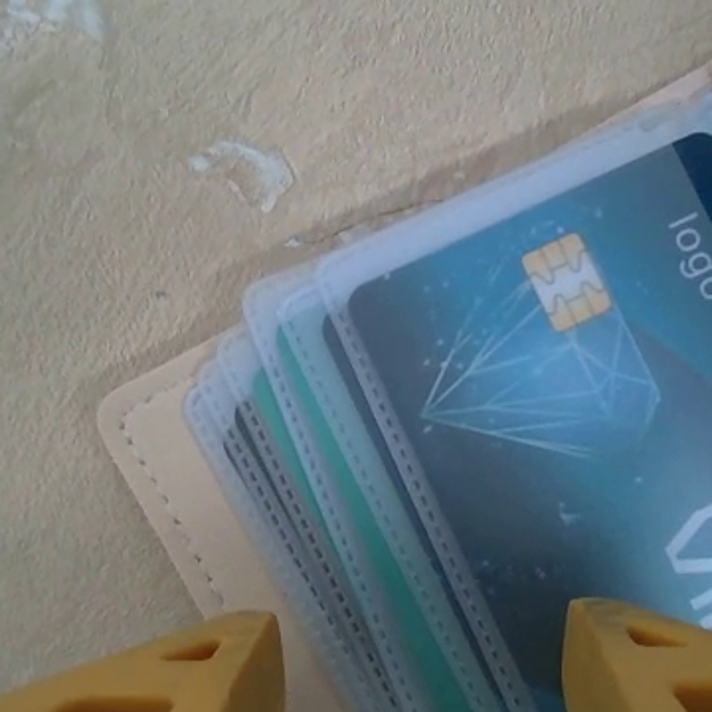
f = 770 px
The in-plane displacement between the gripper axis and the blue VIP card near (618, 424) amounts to 1 inch right and 1 inch up.
